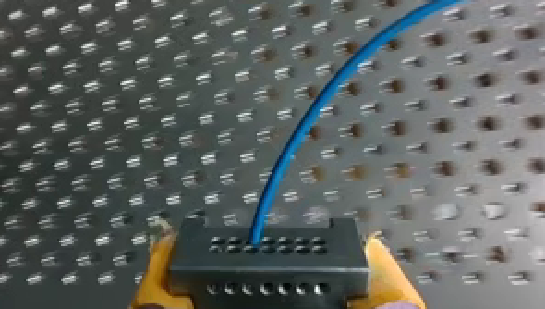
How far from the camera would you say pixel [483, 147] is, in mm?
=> 256 millimetres
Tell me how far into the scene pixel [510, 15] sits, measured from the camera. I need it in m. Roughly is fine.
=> 0.26 metres
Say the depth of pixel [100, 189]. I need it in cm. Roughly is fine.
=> 28 centimetres
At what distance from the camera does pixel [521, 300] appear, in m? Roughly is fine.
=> 0.25 metres
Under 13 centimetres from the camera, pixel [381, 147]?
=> No
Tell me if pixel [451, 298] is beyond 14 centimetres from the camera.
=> Yes
